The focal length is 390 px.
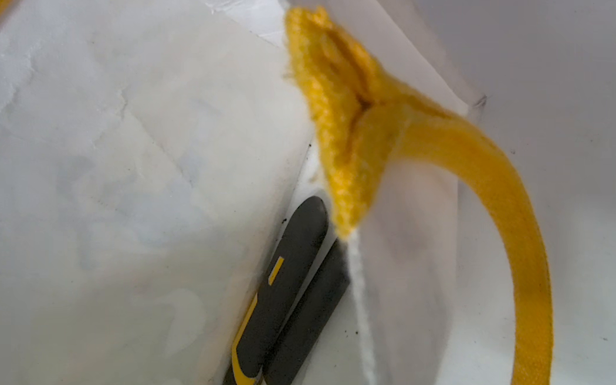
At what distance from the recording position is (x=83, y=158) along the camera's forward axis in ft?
0.726

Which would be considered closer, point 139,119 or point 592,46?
point 139,119

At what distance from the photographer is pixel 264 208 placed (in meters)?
0.310

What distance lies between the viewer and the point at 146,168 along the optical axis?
0.247m

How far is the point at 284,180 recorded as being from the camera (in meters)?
0.315

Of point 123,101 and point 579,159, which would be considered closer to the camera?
point 123,101

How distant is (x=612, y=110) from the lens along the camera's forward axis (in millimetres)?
240

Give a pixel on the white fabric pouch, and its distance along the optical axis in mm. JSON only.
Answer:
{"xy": [67, 195], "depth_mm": 224}

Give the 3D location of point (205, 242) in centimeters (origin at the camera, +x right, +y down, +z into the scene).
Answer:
(-6.4, 3.0, 28.5)

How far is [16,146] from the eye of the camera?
199 mm

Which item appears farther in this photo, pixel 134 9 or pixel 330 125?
pixel 134 9

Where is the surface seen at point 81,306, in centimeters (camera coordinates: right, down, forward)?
(-11.9, 5.7, 25.0)

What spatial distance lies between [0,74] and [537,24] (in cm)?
33.1

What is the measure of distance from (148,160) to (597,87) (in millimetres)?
303

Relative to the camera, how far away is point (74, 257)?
0.240 m

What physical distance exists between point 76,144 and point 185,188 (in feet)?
0.211

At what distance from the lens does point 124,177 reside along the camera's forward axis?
0.788 ft

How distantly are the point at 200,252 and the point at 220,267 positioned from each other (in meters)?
0.020
